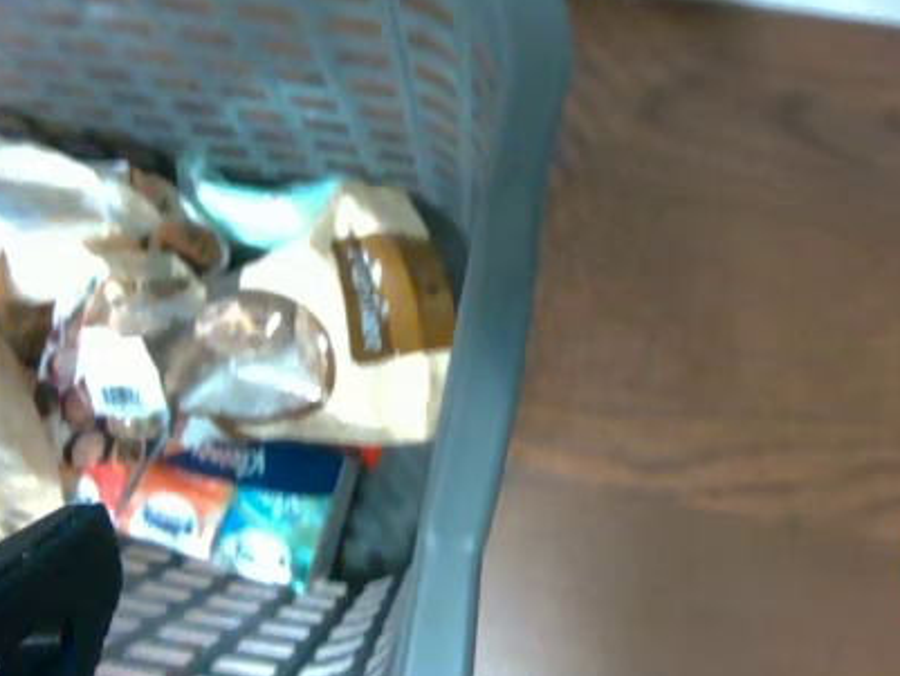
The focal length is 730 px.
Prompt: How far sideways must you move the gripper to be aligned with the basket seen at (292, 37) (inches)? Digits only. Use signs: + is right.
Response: -3.9

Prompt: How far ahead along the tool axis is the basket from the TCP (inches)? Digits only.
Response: 10.0

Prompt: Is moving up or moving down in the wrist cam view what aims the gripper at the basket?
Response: up

